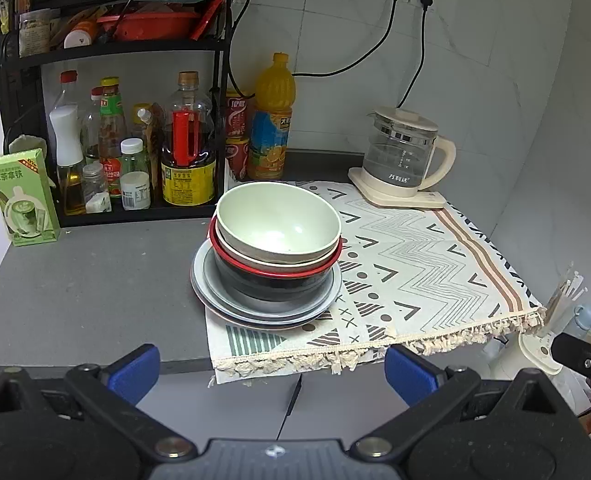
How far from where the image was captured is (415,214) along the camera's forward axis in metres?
0.715

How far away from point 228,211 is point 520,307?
552mm

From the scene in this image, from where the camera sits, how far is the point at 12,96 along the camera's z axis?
413 mm

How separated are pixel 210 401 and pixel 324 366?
0.593 ft

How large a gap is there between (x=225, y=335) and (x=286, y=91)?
18.35 inches

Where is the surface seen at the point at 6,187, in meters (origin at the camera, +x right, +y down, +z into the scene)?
(-0.441, -0.091, 0.386)

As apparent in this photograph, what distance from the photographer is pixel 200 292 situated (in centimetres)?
39.8

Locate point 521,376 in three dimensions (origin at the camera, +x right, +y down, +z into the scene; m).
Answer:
(0.067, 0.038, 0.079)

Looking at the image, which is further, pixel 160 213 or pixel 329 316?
pixel 160 213

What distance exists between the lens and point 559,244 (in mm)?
956

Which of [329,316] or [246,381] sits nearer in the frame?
[246,381]

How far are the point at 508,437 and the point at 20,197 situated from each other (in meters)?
0.599

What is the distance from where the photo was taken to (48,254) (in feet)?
1.482

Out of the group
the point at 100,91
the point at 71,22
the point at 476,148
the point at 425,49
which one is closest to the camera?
the point at 71,22

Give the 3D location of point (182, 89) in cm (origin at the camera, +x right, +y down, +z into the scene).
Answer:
(-17.4, -24.2, 48.5)

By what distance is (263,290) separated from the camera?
374mm

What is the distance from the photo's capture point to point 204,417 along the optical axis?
0.473m

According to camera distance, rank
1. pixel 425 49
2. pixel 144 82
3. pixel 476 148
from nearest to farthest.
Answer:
pixel 144 82
pixel 425 49
pixel 476 148

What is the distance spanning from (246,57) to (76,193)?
1.381 ft

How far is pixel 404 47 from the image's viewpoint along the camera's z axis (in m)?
0.698

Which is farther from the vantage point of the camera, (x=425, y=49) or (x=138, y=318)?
(x=425, y=49)

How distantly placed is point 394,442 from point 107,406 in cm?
6.6

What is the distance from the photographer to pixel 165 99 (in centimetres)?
61.9
